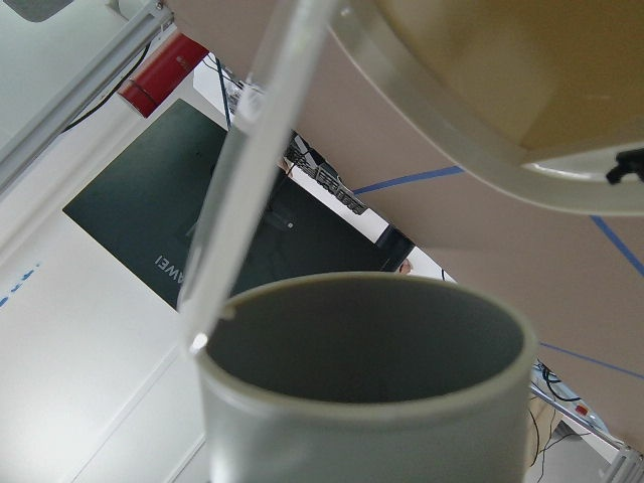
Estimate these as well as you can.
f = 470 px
The spot at pixel (467, 48) is how far from the camera, in cm? Format: JSON
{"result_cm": 17}
Note to self: check how much farther the spot at pixel (619, 122) is from the camera than the spot at pixel (438, 438). (in cm) Format: JSON
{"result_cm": 7}
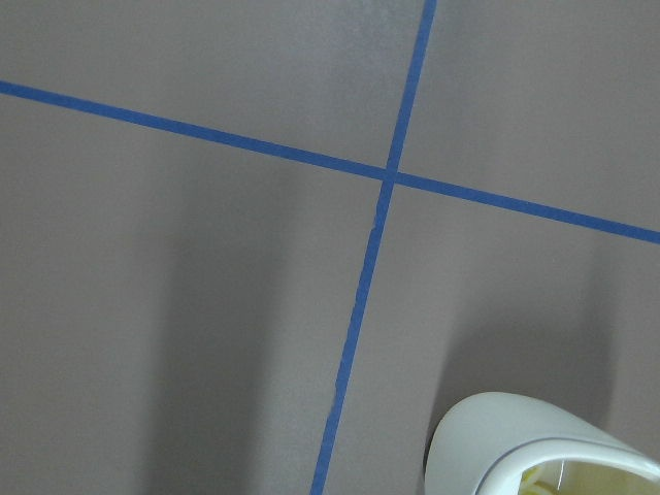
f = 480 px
The spot at pixel (200, 316) is how far from the camera, in cm? Format: JSON
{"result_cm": 39}
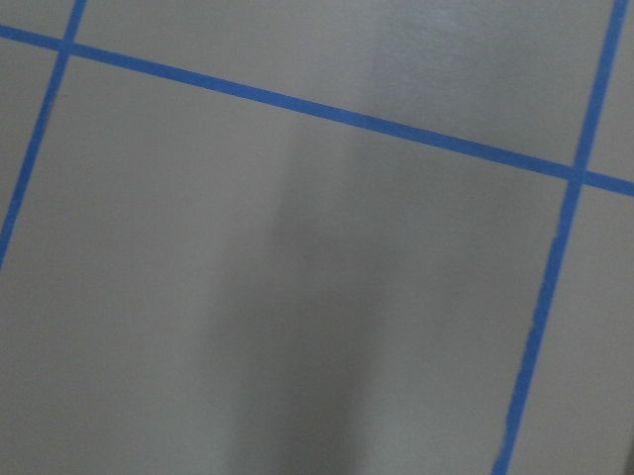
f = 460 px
The spot at pixel (92, 26) is how far from the camera, in cm? Format: JSON
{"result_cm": 36}
